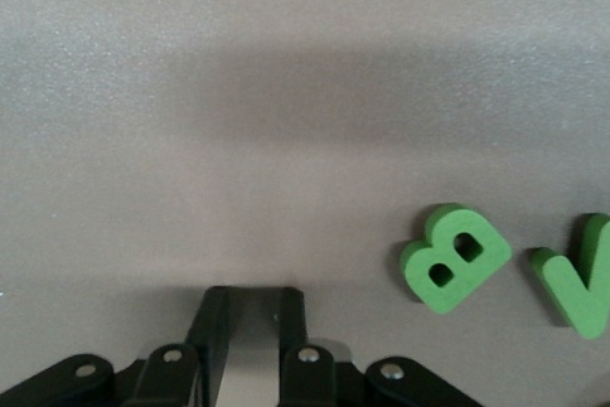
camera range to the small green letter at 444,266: 15.5 centimetres.
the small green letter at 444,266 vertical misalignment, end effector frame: Up 2.7 centimetres.
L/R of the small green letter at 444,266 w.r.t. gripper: Right.
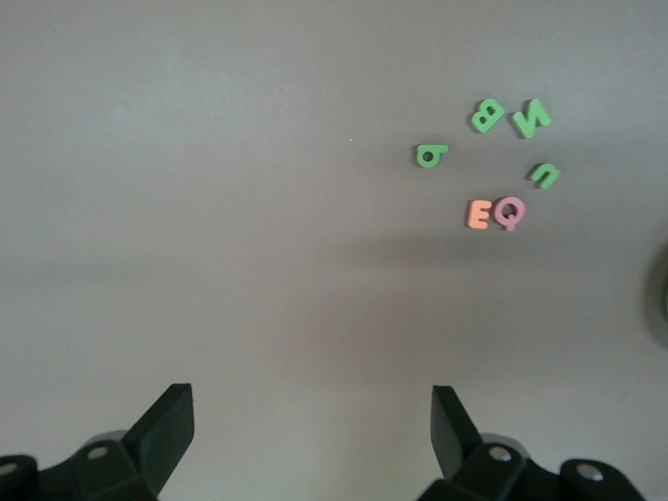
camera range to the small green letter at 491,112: 42.7 centimetres.
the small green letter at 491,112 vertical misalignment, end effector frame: Up 19.0 centimetres.
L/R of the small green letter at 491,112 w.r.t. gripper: Right.
